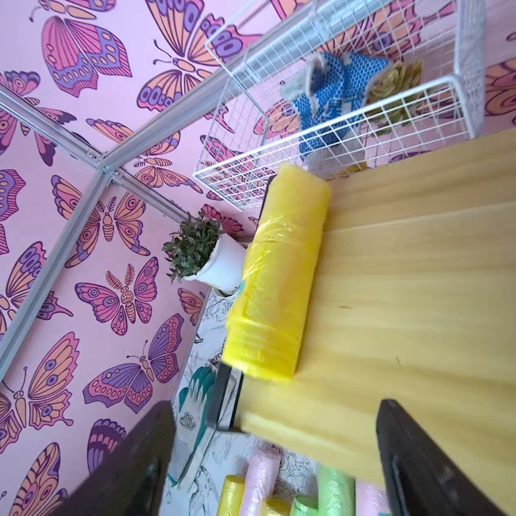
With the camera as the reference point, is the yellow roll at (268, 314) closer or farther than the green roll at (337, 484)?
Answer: Closer.
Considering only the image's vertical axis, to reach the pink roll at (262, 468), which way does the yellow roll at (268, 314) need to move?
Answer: Down.
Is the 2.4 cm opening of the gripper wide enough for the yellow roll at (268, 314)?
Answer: No.
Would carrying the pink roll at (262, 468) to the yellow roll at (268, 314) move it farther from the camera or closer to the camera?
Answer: Closer.
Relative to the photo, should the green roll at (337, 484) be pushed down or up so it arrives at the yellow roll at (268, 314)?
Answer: Up.
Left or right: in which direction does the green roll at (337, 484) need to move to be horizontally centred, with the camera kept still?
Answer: Left.
